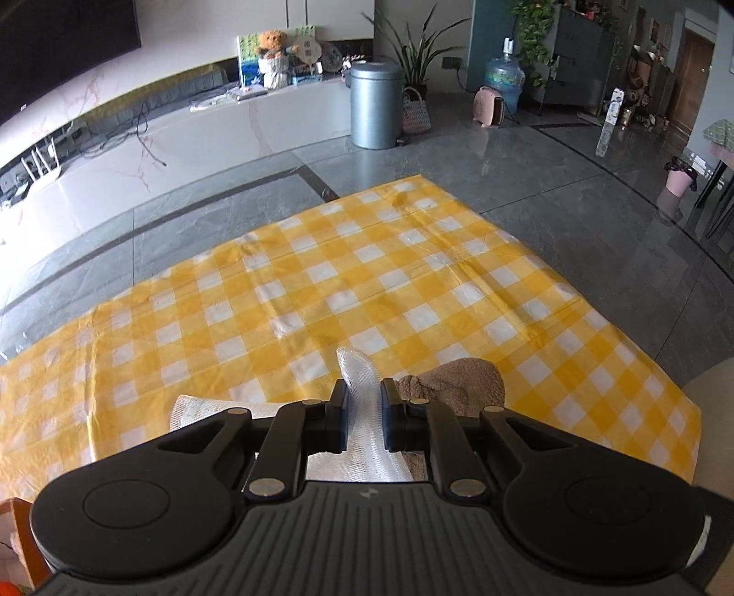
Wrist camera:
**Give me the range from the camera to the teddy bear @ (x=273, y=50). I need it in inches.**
47.3 in.

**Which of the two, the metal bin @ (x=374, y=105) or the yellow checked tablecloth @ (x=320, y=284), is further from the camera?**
The metal bin.

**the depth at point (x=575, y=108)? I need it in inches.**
96.4 in.

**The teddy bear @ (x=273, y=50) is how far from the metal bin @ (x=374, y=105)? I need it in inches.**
21.9 in.

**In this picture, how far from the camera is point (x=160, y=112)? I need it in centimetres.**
120.0 cm.

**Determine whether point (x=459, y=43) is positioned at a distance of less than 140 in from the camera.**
Yes.

